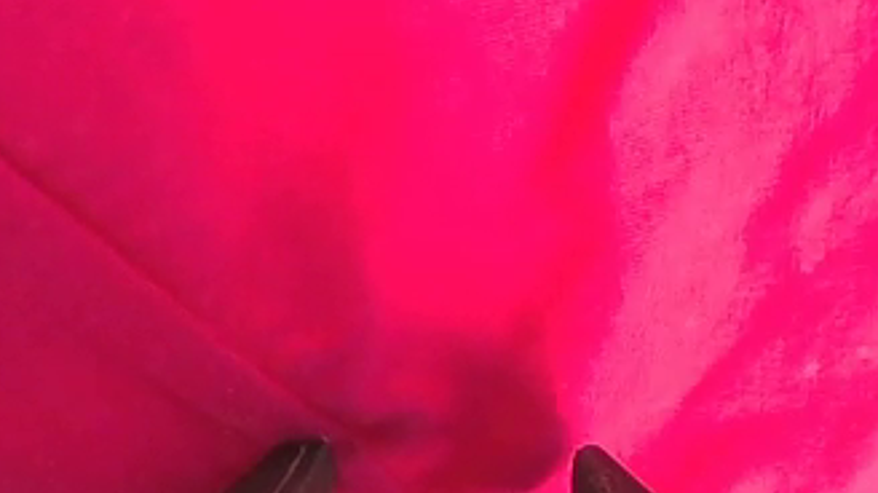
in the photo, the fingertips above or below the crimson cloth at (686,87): below
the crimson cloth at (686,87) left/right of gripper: right
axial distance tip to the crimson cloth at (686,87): 3 cm
